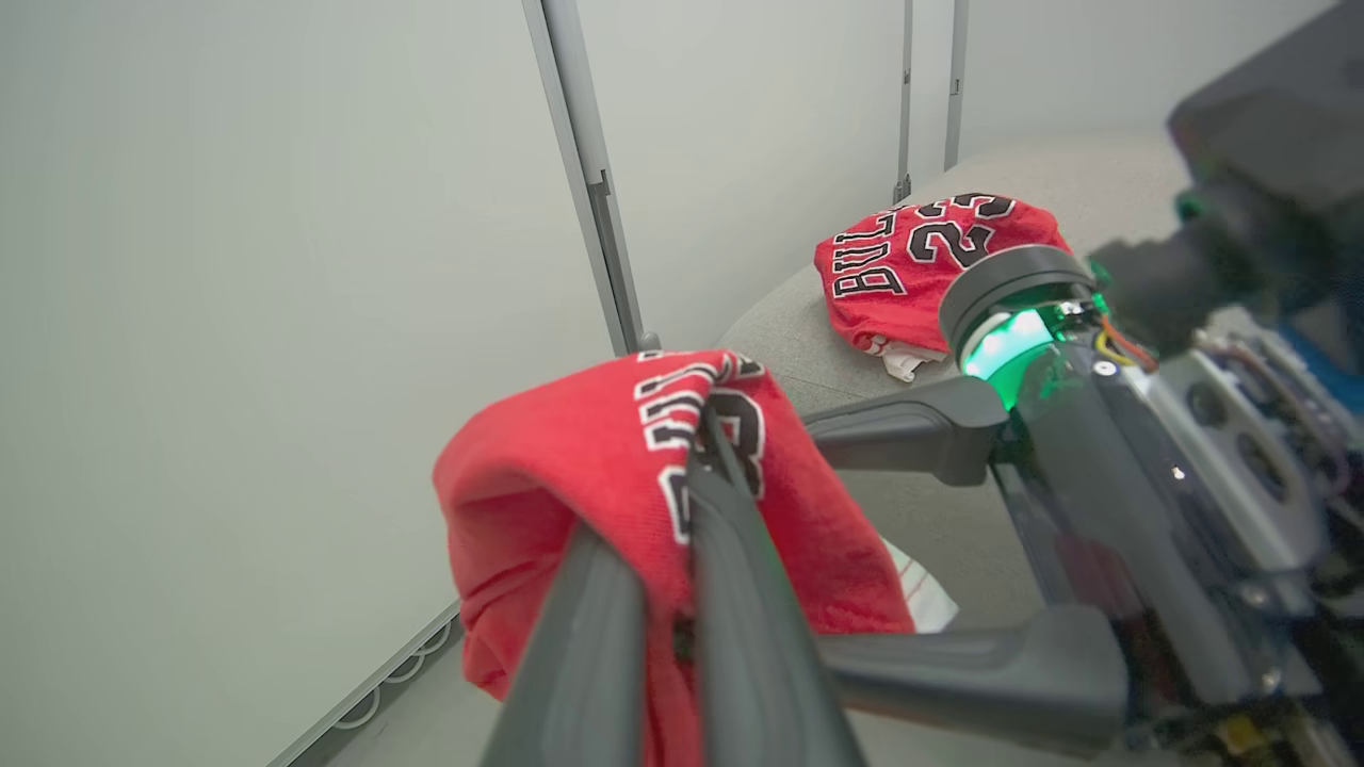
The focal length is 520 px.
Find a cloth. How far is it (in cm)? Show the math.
Pixel: (888, 264)
Edge pixels: (840, 334), (1005, 198)
Span in pixels = sqrt((1005 - 840)**2 + (334 - 198)**2) = 214 px
Actual span ~ 17.7 cm
Depth = focal length * actual span / span in pixels = 520 * 17.7 / 214 = 43.0 cm
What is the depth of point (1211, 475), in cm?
8.9
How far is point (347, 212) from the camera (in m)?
0.488
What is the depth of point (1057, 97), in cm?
116.7
